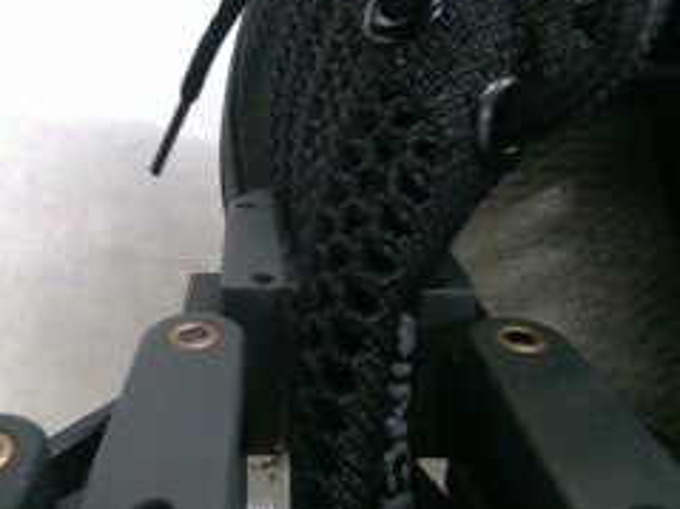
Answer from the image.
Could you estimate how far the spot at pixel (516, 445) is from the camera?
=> About 64 mm.
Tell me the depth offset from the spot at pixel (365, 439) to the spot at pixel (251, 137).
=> The spot at pixel (251, 137) sits 52 mm further back.
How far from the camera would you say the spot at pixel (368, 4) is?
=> Maybe 80 mm.
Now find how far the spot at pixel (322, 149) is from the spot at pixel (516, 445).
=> About 45 mm, straight-line.
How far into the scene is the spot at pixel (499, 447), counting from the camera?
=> The camera is 67 mm from the spot at pixel (499, 447).
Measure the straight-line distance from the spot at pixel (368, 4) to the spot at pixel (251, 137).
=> Straight line: 54 mm.
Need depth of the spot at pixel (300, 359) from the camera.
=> It's 80 mm away.
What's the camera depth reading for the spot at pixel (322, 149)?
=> It's about 86 mm away.
